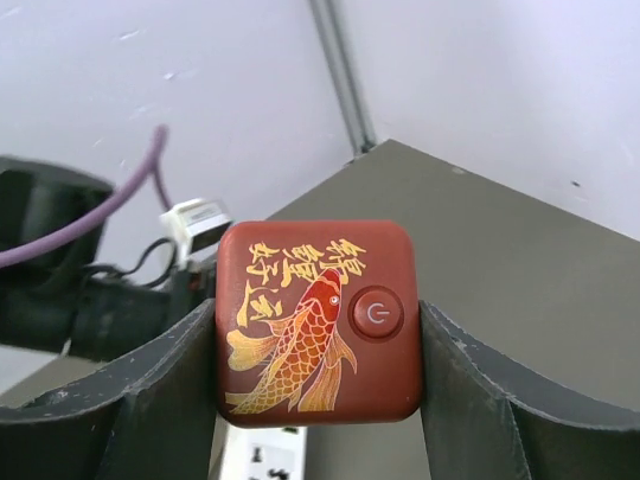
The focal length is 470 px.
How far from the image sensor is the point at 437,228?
1.673ft

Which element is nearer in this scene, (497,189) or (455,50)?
(455,50)

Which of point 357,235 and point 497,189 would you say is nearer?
point 357,235

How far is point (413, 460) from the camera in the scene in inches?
13.14

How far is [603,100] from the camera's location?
0.38m

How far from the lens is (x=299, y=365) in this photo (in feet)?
0.38

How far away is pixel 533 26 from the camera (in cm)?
39.2

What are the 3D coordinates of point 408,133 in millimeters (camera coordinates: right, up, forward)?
(123, 148, 646)

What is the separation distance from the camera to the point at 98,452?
65mm

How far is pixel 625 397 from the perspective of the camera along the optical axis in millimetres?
322

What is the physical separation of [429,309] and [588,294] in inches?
13.01

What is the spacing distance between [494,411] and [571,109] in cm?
41.0

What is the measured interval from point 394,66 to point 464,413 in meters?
0.56

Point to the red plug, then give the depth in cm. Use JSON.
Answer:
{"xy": [317, 320], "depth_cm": 12.0}

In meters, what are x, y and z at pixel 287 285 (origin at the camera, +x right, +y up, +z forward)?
(-0.009, -0.012, 0.123)

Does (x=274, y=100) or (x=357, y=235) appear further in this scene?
(x=274, y=100)

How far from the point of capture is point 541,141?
45.7 cm

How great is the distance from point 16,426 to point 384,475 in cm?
33.1
